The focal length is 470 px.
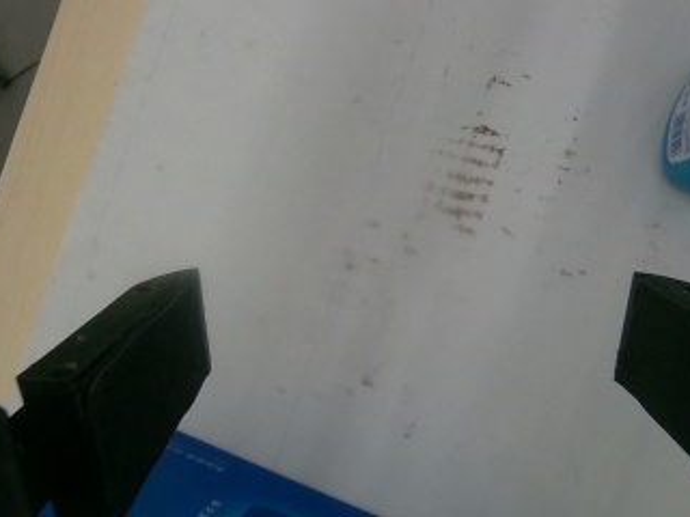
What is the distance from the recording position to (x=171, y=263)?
1.063ft

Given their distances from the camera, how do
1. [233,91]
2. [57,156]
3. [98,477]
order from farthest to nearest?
[57,156] > [233,91] > [98,477]

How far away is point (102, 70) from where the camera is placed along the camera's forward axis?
343mm

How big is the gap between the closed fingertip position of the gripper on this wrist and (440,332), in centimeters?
18.8

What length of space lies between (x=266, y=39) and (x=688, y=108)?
264 millimetres

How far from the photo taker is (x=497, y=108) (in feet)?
0.96

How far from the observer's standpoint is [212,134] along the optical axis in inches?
12.79

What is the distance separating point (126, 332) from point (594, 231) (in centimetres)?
28.1

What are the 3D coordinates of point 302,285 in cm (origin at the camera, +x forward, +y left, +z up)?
(30.7, 2.7, -1.8)

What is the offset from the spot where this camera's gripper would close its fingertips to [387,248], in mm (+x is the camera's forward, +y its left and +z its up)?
(187, -13, 14)

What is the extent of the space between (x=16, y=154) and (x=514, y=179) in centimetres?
35.7

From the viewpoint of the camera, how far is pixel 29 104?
35.5 cm

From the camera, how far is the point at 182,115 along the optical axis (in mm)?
330

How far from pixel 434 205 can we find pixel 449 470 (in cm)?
16.5

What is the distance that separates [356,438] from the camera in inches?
11.61

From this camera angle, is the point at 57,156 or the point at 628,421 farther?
the point at 57,156

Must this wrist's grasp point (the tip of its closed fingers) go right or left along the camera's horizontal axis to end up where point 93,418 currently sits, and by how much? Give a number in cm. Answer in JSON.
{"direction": "left", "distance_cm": 4.7}

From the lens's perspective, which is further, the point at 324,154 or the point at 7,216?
the point at 7,216

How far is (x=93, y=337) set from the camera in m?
0.07

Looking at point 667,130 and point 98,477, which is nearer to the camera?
point 98,477

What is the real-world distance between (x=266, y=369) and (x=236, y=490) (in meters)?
0.07

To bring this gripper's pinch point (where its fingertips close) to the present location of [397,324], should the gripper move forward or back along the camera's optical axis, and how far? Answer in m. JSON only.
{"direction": "forward", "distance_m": 0.183}

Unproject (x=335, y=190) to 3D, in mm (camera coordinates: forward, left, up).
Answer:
(308, 6, 44)

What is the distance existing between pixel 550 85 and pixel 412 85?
0.285ft

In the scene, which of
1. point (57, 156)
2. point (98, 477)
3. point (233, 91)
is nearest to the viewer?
point (98, 477)

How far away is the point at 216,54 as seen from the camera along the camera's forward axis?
32.8 centimetres

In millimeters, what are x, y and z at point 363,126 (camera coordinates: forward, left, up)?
(308, -12, 87)
